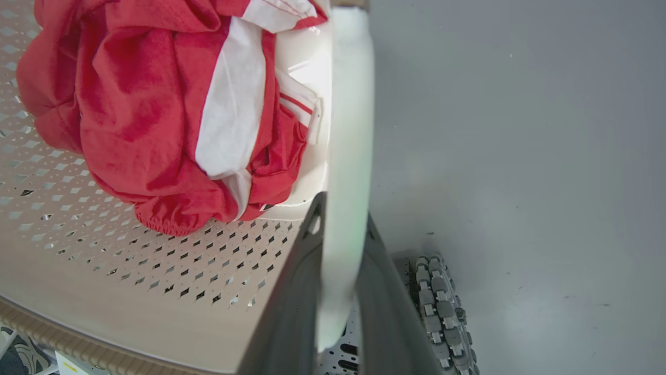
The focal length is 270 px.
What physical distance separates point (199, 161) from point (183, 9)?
9.7 centimetres

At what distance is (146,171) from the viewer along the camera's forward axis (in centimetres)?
17.8

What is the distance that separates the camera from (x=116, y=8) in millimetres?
161

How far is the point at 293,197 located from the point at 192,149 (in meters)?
0.090

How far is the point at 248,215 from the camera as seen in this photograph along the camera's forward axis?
223 mm

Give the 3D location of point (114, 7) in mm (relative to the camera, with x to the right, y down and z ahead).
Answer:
(-137, -113, 161)

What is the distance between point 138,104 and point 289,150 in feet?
0.332

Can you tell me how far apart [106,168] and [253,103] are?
109mm

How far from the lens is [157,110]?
174mm

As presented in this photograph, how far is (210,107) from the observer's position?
0.590ft

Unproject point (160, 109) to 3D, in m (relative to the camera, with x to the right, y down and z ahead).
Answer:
(-0.113, -0.051, 0.174)

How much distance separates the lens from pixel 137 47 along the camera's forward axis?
0.559 feet

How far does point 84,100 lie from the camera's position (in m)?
0.169

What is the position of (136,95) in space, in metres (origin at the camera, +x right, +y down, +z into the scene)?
(-0.124, -0.058, 0.166)

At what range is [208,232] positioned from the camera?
21.8 centimetres

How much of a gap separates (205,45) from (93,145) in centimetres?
10.1

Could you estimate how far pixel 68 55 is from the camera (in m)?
0.174

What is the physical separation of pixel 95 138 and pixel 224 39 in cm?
10.8
